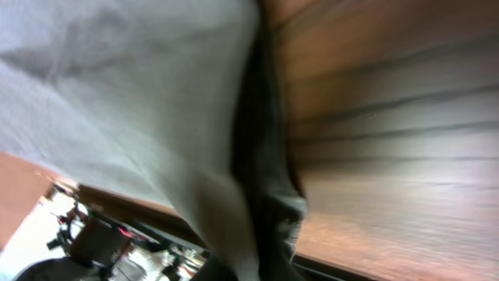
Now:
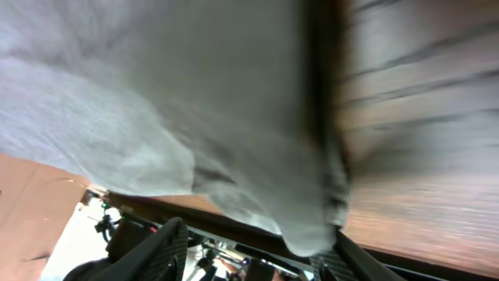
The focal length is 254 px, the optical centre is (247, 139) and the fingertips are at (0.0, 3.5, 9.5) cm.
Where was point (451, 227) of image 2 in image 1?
[381, 246]
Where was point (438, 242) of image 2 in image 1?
[376, 259]
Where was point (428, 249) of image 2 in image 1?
[369, 265]
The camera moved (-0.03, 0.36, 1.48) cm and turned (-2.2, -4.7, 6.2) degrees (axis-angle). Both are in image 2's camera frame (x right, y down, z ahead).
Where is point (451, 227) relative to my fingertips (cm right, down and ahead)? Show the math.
In image 1: (381, 246)
Lens distortion: small
With the camera's turn undone = (381, 246) rotated by (2.2, 4.7, -6.2) degrees = (418, 223)
Parallax in x = 418 - 451 = -33 px
Pixels from centre = 418 - 247 = 171 px
Depth = (focal length * move right - pixels from centre * move ahead) / parallax = (254 * (-0.03) - 171 * 1.48) / (-33) = (-7.62 - 253.08) / (-33) = -260.7 / (-33) = 7.9 cm
Right of the camera = (x - centre x) * depth / focal length = (451 - 247) * 7.9 / 254 = 6.3 cm
Down from the camera = (y - centre y) * depth / focal length = (227 - 139) * 7.9 / 254 = 2.7 cm
Offset = (right, down, depth) - fingertips = (6.3, 2.7, 7.9) - (0.0, 3.5, 9.5) = (6.3, -0.8, -1.6) cm
Between the fingers? no
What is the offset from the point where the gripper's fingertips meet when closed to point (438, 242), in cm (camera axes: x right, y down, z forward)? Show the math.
In image 1: (376, 259)
Lens distortion: small
With the camera's turn undone = (376, 259) rotated by (2.2, 4.7, -6.2) degrees = (413, 237)
Parallax in x = 413 - 438 = -25 px
Pixels from centre = 413 - 247 = 166 px
Depth = (focal length * move right - pixels from centre * move ahead) / parallax = (254 * (-0.03) - 166 * 1.48) / (-25) = (-7.62 - 245.68) / (-25) = -253.3 / (-25) = 10.1 cm
Right of the camera = (x - centre x) * depth / focal length = (438 - 247) * 10.1 / 254 = 7.6 cm
Down from the camera = (y - centre y) * depth / focal length = (242 - 139) * 10.1 / 254 = 4.1 cm
Offset = (right, down, depth) - fingertips = (7.6, 4.1, 10.1) - (0.0, 3.5, 9.5) = (7.6, 0.6, 0.6) cm
Between the fingers? no
